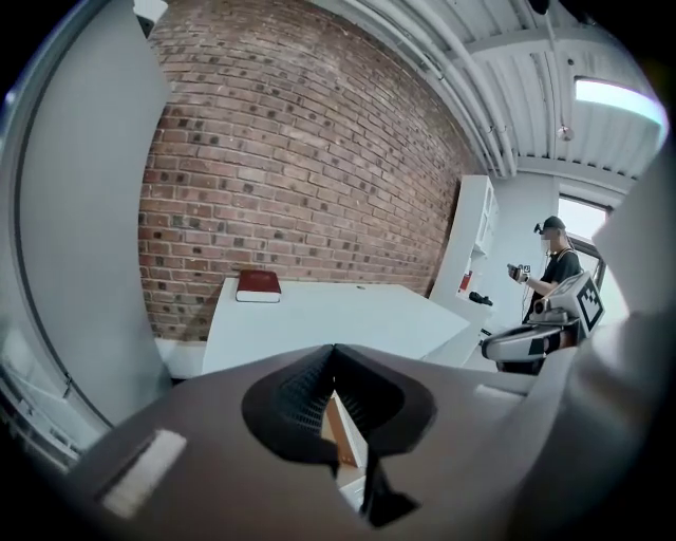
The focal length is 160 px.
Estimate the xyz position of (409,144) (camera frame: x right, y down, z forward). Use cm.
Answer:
(52.5, -86.0, 88.7)

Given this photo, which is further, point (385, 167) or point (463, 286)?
point (463, 286)

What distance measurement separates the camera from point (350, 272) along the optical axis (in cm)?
97.5

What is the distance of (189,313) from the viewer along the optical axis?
1.968ft

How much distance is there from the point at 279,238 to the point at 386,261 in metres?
0.746

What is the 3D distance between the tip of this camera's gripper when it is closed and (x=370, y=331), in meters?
0.474

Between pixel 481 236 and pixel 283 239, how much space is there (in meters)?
1.780

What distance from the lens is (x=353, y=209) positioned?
84.9cm

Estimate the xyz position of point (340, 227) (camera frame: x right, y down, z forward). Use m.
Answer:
(0.036, -0.215, 0.847)

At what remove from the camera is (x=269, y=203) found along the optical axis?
2.111 ft

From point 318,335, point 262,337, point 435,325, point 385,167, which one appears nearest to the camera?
point 262,337

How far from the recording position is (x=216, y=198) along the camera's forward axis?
53.1cm

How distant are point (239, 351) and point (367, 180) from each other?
955mm

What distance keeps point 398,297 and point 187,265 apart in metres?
1.137

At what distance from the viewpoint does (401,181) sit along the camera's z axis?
3.129 feet

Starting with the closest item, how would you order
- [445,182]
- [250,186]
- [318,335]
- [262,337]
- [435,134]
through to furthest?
[262,337]
[318,335]
[250,186]
[435,134]
[445,182]

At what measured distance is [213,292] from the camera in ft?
2.092

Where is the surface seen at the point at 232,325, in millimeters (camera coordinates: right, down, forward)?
(-281, 164, 385)

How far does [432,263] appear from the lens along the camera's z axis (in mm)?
1472

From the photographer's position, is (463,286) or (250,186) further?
(463,286)

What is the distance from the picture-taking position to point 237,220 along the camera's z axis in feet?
1.973

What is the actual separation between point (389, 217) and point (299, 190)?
0.608 meters

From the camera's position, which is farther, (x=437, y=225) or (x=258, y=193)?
(x=437, y=225)

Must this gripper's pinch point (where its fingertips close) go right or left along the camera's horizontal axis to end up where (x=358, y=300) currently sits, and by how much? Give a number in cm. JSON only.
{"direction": "right", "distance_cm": 11.4}

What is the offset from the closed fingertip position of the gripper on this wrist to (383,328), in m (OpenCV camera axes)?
(0.184, 0.181, 0.466)

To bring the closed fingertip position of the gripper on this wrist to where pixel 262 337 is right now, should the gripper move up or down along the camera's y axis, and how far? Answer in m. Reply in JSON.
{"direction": "down", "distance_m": 0.133}

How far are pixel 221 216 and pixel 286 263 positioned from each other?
366 millimetres
